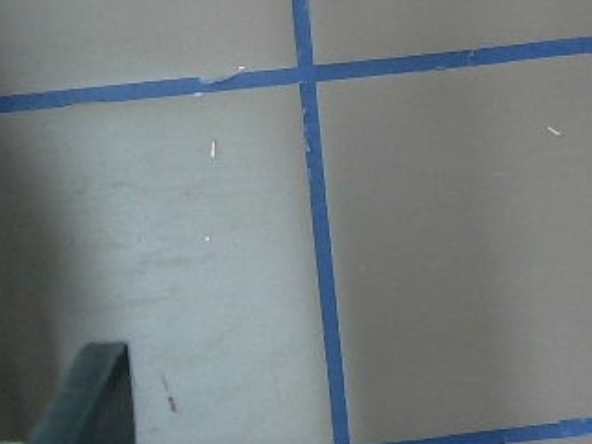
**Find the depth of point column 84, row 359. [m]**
~0.141 metres

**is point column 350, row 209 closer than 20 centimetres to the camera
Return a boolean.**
false

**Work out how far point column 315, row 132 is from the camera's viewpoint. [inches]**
~20.2 inches

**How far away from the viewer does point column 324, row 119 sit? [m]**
~0.511 metres

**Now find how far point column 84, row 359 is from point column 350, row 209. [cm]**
~38.6 centimetres

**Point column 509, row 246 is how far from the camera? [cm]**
~52.5 centimetres

